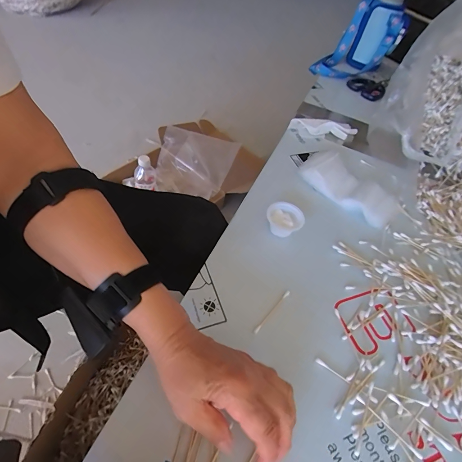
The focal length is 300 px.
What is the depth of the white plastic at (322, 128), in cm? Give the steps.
Edge pixels: (289, 123), (356, 133)
Actual size ≈ 14.1 cm
Size in pixels = √((356 − 289)² + (133 − 123)²) = 68 px
Depth = focal length × actual size ÷ size in pixels = 300 × 14.1 ÷ 68 = 62.2 cm
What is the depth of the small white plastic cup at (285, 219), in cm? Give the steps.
Edge pixels: (267, 219), (305, 219)
Actual size ≈ 5.7 cm
Size in pixels = 305 − 267 = 38 px
Depth = focal length × actual size ÷ size in pixels = 300 × 5.7 ÷ 38 = 45.0 cm
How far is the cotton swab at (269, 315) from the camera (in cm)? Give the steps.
Edge pixels: (289, 290), (253, 333)
Actual size ≈ 6.8 cm
Size in pixels = √((289 − 253)² + (333 − 290)²) = 56 px
Depth = focal length × actual size ÷ size in pixels = 300 × 6.8 ÷ 56 = 36.4 cm
